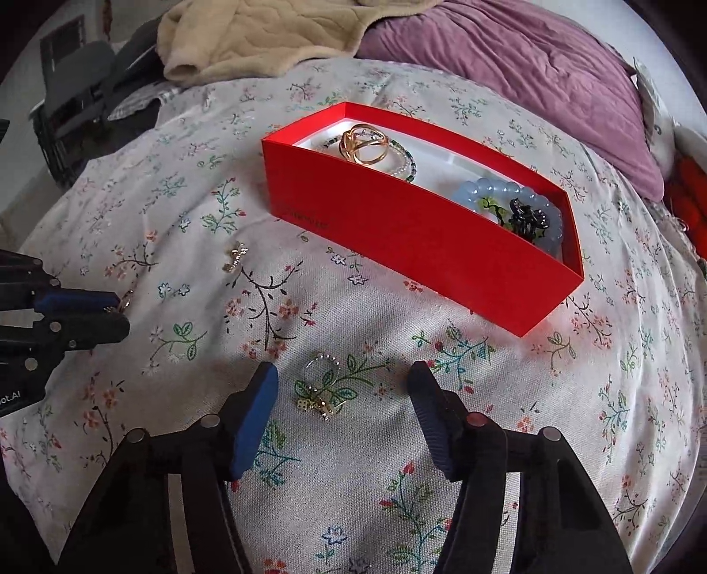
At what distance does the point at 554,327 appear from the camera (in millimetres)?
133

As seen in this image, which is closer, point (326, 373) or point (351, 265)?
point (326, 373)

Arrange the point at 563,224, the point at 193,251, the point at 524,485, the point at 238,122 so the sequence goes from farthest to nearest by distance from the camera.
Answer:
the point at 238,122, the point at 193,251, the point at 563,224, the point at 524,485

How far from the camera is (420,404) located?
0.314 ft

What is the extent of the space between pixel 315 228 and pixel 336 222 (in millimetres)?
19

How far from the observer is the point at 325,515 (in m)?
0.09

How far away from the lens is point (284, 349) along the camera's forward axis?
0.405 feet

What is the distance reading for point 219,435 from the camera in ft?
0.22

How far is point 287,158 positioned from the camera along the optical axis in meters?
0.13

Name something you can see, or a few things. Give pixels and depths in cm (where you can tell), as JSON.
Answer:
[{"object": "beige blanket", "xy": [264, 31]}, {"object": "purple pillow", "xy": [507, 66]}, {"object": "red box", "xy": [420, 233], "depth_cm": 12.4}]

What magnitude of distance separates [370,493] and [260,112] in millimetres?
381

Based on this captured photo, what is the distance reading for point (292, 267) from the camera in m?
0.15

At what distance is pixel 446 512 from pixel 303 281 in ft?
0.44

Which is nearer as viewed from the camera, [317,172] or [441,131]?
[317,172]

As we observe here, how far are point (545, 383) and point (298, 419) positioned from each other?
0.13 metres

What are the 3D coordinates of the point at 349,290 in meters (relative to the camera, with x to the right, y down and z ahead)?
(0.002, -0.004, 0.141)

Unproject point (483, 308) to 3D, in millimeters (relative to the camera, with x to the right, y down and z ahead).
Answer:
(75, 6, 135)

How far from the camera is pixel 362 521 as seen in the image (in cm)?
8.3
